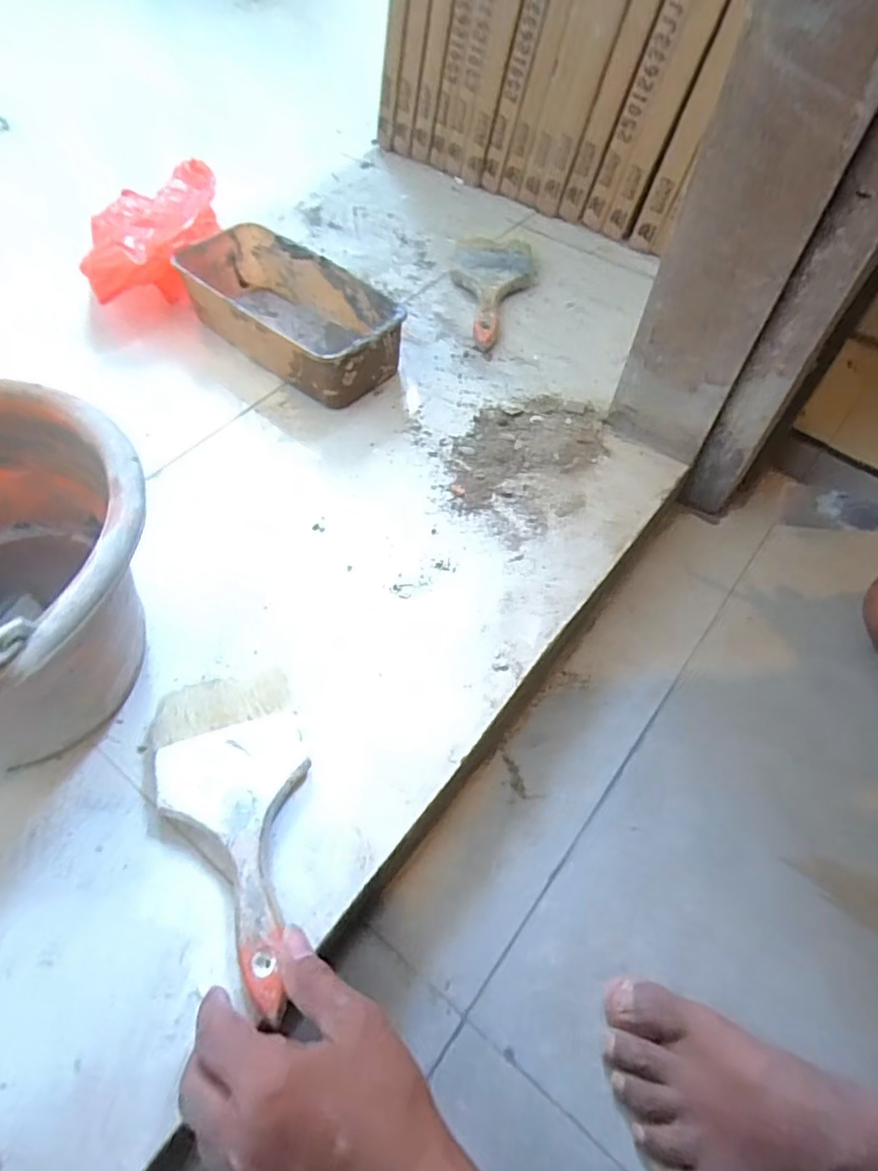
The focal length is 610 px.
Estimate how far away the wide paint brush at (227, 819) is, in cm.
38.4
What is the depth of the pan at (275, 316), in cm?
65.4
